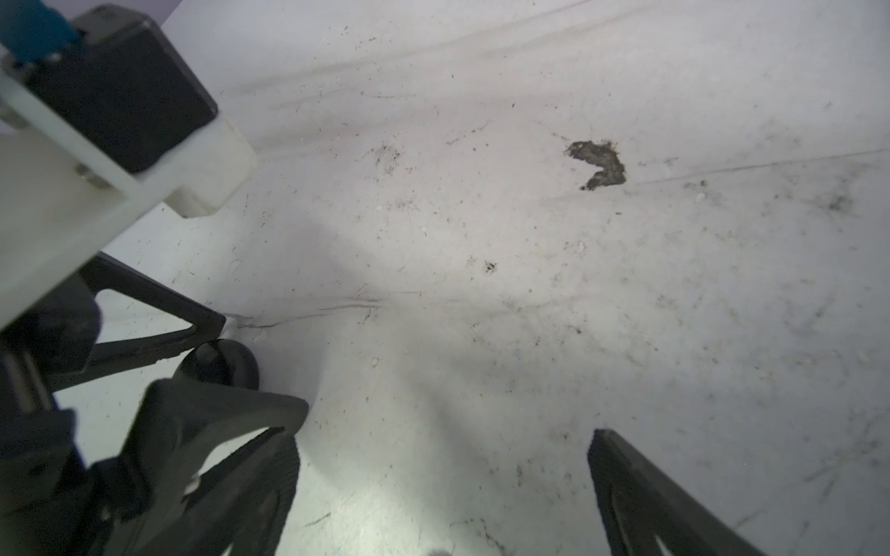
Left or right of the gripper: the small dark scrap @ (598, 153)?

right

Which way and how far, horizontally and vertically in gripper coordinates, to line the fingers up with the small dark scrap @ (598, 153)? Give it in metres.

right by 0.079 / up by 0.067

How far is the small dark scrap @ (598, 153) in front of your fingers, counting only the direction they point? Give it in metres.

0.105

